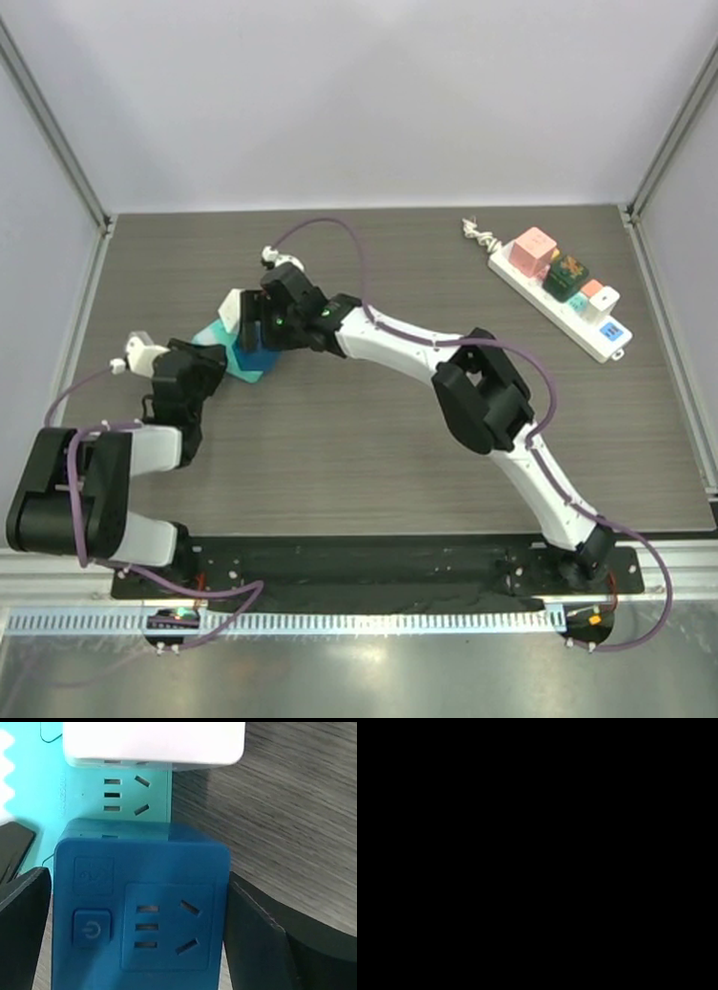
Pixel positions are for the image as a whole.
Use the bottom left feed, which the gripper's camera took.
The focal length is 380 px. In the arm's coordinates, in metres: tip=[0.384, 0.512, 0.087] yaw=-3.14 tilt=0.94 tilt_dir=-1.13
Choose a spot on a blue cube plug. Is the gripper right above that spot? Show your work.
Blue cube plug: pixel (138, 930)
Going straight down, the gripper lands at: (131, 878)
Error right in the picture ≈ 0.015 m
Error up in the picture ≈ -0.012 m
Picture right, in the arm's axes = (cos(yaw), sin(yaw)) = (cos(-3.14), sin(-3.14)) = (-1.000, -0.002)
Picture up, in the arm's axes = (-sin(yaw), cos(yaw)) = (0.002, -1.000)
Move = error right * picture right + error up * picture up = 0.015 * (-1.000, -0.002) + (-0.012) * (0.002, -1.000) = (-0.015, 0.012) m
Goal = tip + move = (0.384, 0.512) + (-0.015, 0.012) = (0.369, 0.524) m
Length of the move = sqrt((-0.015)^2 + 0.012^2) = 0.019 m
Lined up (within 0.02 m)? 0.019 < 0.02, so yes
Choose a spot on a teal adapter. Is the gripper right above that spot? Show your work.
Teal adapter: pixel (14, 779)
Going straight down, the gripper lands at: (131, 878)
Error right in the picture ≈ -0.057 m
Error up in the picture ≈ 0.040 m
Picture right, in the arm's axes = (cos(yaw), sin(yaw)) = (cos(-3.14), sin(-3.14)) = (-1.000, -0.002)
Picture up, in the arm's axes = (-sin(yaw), cos(yaw)) = (0.002, -1.000)
Move = error right * picture right + error up * picture up = -0.057 * (-1.000, -0.002) + 0.040 * (0.002, -1.000) = (0.057, -0.040) m
Goal = tip + move = (0.384, 0.512) + (0.057, -0.040) = (0.441, 0.472) m
Length of the move = sqrt(0.057^2 + (-0.040)^2) = 0.070 m
Lined up (within 0.02 m)? 0.070 >= 0.02, so no
